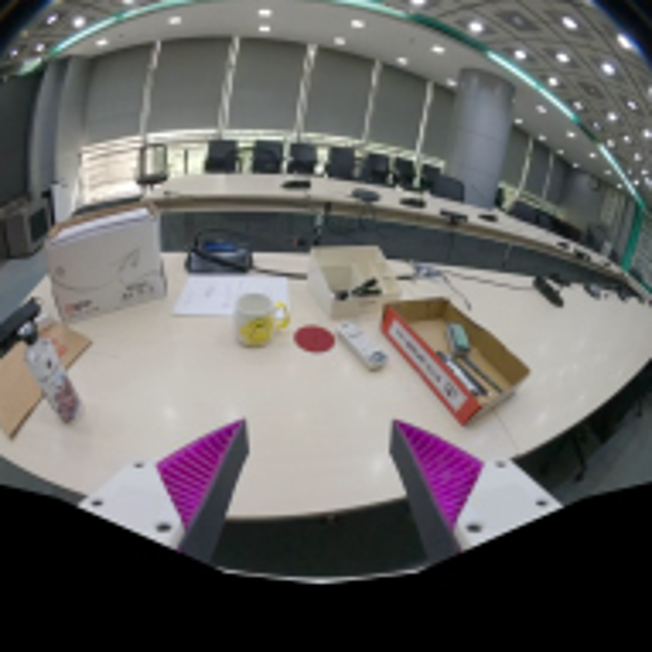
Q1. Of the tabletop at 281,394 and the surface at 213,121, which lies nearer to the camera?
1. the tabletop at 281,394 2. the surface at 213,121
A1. 1

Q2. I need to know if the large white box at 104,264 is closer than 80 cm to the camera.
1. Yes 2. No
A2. 1

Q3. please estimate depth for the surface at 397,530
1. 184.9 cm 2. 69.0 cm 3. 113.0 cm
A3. 3

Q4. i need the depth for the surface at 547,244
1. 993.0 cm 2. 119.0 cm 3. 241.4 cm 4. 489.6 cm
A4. 3

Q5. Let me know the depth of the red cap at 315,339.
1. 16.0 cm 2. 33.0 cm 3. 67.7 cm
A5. 3

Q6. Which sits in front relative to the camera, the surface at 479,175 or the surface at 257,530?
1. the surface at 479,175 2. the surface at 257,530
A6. 2

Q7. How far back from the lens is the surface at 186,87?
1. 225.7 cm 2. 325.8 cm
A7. 2

